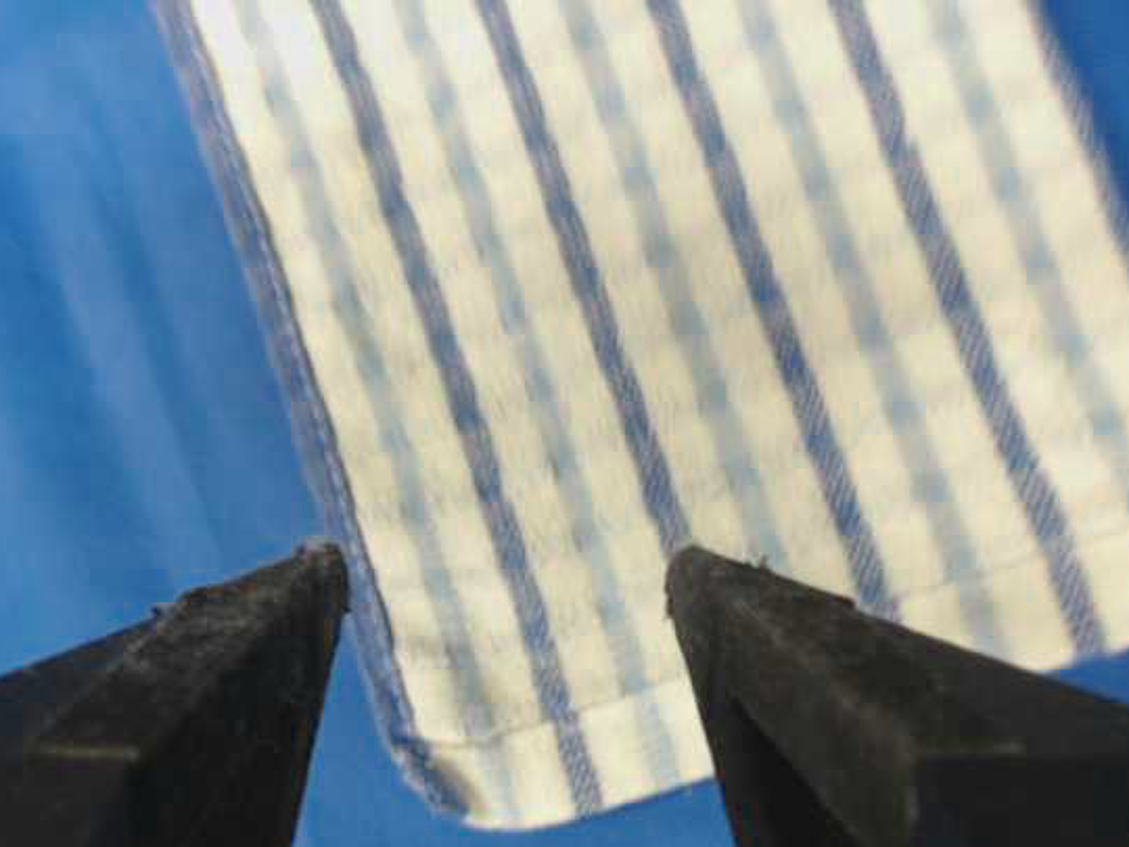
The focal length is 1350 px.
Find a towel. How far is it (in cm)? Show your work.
Location: (776, 283)
Opposite edges: (295, 432), (1108, 181)
Size in the image = √((1108 − 295)² + (432 − 181)²) = 851 px
Real size ≈ 13.8 cm
Depth = focal length × real size ÷ size in the image = 1350 × 13.8 ÷ 851 = 21.9 cm
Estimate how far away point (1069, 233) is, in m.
0.209
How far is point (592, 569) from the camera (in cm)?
22.5
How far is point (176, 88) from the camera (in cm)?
24.6
